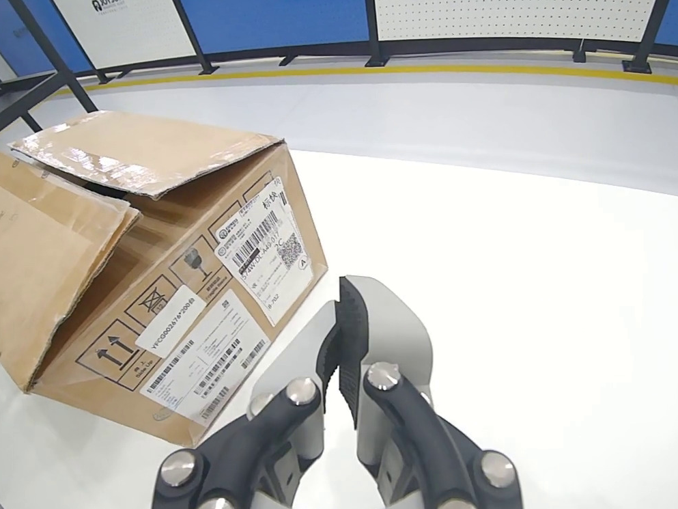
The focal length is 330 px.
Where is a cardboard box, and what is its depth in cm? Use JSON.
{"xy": [136, 310], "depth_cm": 20.7}
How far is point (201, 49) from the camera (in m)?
2.562
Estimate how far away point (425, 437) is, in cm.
7.0
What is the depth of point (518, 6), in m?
1.689
